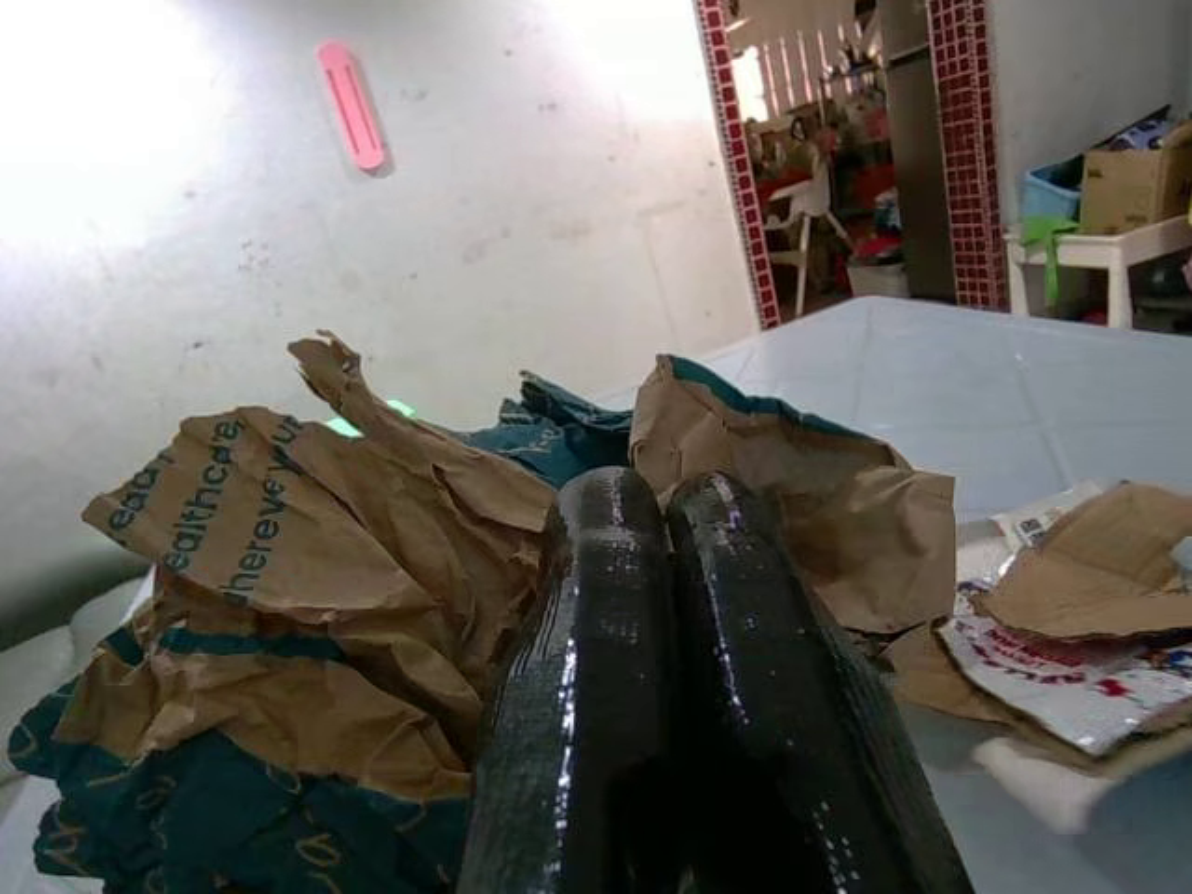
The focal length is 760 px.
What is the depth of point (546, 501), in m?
0.118
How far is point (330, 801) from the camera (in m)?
0.084
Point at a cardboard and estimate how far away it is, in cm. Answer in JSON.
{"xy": [866, 520], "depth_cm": 11.9}
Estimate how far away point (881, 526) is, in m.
0.116
